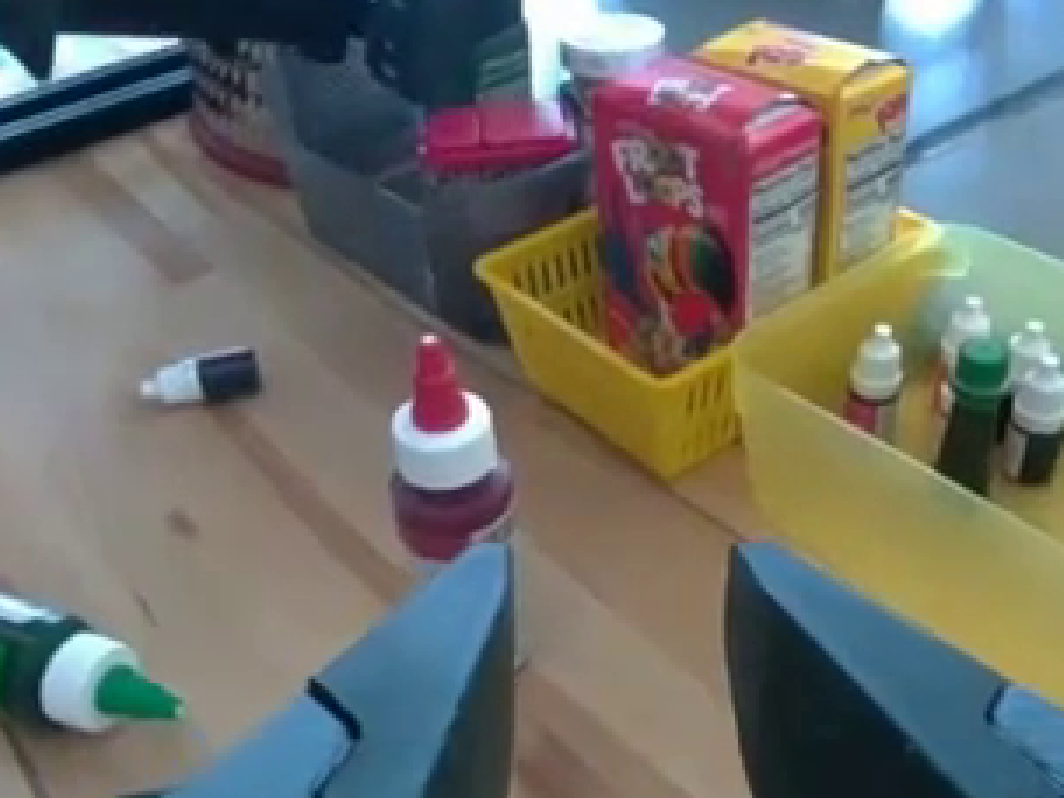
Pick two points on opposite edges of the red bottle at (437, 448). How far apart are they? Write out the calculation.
Real size ≈ 2.6 cm
Endpoints: (397, 462), (490, 431)
Size in pixels = √((490 − 397)² + (462 − 431)²) = 98 px
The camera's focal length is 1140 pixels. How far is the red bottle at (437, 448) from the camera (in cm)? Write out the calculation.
Depth = focal length × real size / size in pixels = 1140 × 2.6 / 98 = 30.2 cm
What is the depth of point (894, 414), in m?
0.418
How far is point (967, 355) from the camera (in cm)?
36.2
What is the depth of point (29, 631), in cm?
33.9
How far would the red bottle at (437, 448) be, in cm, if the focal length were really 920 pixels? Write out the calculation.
Depth = focal length × real size / size in pixels = 920 × 2.6 / 98 = 24.4 cm
